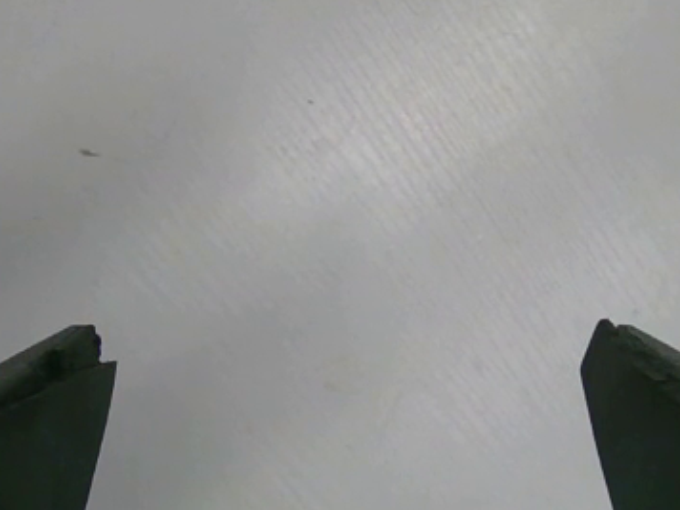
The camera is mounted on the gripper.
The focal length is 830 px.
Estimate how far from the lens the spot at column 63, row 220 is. 326 mm.
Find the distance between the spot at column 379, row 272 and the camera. 342 mm.
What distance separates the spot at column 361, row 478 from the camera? 350 mm.
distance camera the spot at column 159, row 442 339 mm.
